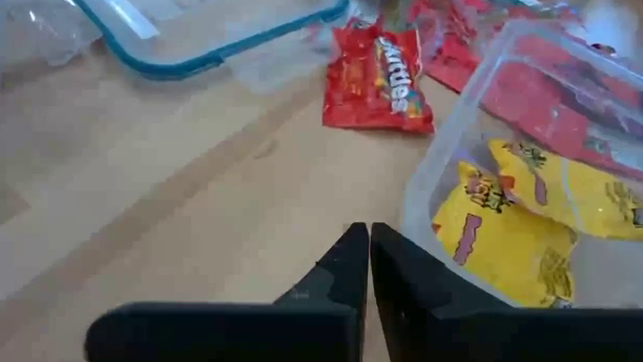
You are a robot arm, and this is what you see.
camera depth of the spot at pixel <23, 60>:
7.5 in
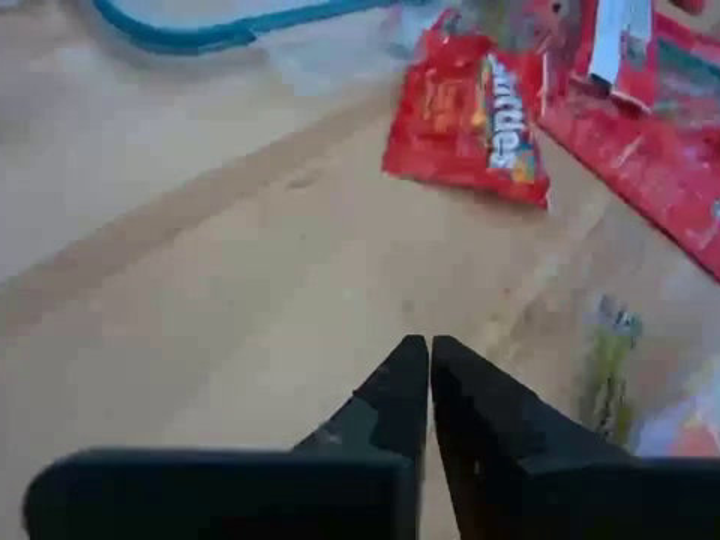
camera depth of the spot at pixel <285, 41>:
8.7 in
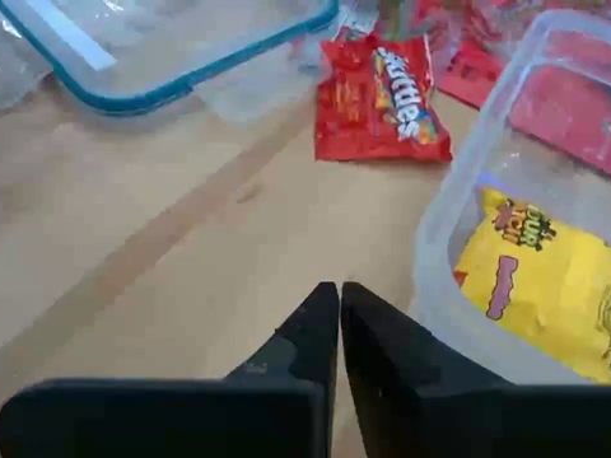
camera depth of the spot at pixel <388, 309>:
3.4 in
